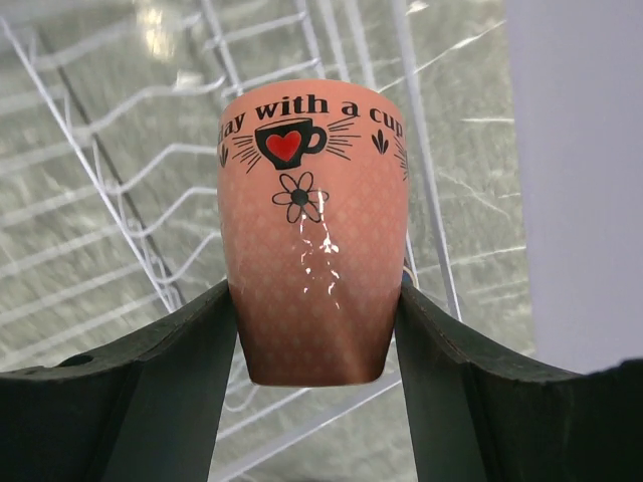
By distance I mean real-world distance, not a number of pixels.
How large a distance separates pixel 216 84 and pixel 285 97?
0.661 feet

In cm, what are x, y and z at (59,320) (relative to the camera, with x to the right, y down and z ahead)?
(-20.3, 6.2, 29.5)

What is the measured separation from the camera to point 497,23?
35.7cm

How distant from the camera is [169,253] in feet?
1.019

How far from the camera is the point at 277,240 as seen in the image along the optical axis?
0.363 ft

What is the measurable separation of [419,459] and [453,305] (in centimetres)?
36.7

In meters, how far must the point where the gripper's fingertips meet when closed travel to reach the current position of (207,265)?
0.200

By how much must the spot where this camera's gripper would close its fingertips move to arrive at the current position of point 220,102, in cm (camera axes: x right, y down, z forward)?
(-7.5, -11.9, 14.2)

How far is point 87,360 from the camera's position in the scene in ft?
0.241

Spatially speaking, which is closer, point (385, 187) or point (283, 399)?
point (385, 187)

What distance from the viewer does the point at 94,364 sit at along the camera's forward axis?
0.070 m

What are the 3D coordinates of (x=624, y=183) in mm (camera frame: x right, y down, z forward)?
(246, -46, 325)

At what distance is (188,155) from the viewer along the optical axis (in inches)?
11.58

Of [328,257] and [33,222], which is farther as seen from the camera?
[33,222]

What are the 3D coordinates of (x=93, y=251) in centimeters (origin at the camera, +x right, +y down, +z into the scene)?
(-17.4, 0.9, 28.9)

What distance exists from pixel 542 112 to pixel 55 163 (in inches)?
15.88

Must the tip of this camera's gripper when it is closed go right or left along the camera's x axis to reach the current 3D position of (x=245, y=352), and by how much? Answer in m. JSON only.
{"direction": "left", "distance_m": 0.021}

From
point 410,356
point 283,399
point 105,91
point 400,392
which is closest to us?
point 410,356

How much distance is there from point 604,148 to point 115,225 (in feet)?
1.300

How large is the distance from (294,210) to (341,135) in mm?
25

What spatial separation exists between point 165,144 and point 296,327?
0.744 feet

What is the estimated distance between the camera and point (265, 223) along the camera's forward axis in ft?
0.367

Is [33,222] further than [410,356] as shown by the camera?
Yes

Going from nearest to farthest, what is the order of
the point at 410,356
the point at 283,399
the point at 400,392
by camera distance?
the point at 410,356, the point at 283,399, the point at 400,392

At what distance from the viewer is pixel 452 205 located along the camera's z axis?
40.0cm

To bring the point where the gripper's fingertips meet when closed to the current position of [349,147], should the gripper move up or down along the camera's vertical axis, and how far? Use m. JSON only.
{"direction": "up", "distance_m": 0.044}

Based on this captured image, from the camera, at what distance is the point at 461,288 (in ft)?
1.448
